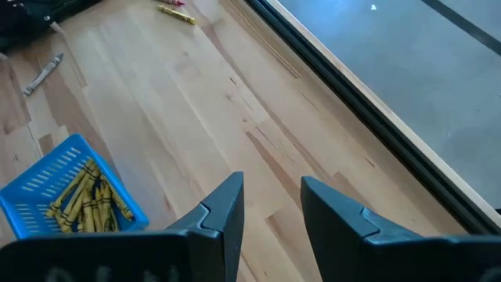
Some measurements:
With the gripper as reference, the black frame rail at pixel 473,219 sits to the right.
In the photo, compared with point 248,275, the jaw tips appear higher.
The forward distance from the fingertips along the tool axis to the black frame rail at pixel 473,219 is 14.1 cm.
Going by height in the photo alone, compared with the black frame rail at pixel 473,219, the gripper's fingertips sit higher.
